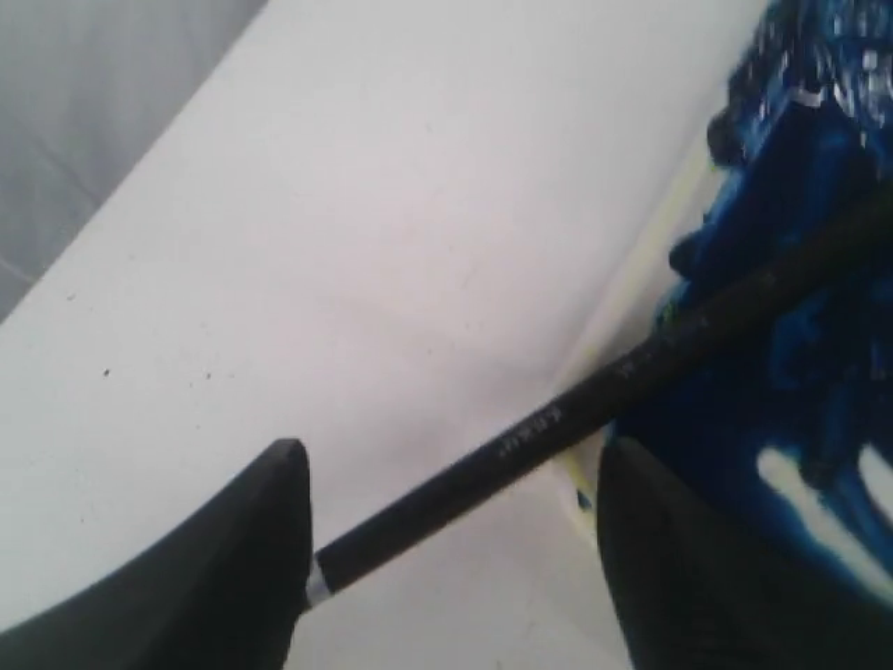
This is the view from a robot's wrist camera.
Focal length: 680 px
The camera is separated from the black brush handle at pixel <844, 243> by 17.8 cm.
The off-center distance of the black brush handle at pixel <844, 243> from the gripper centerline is 10.1 cm to the right.
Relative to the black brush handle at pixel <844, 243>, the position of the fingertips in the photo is lower.
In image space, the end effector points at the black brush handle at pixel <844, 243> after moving up.
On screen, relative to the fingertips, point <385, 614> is lower.
